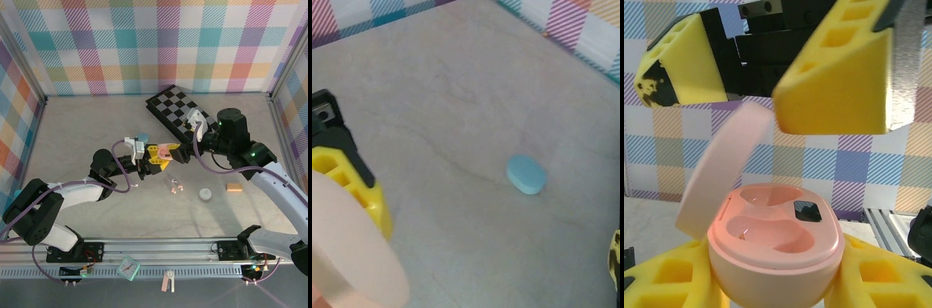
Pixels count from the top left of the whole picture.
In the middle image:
What's the range from the camera to the blue case seen at x=526, y=174?
44.9cm.

Which direction and how far sideways to align the fingertips with the blue case seen at x=526, y=174?
Right by 10.9cm.

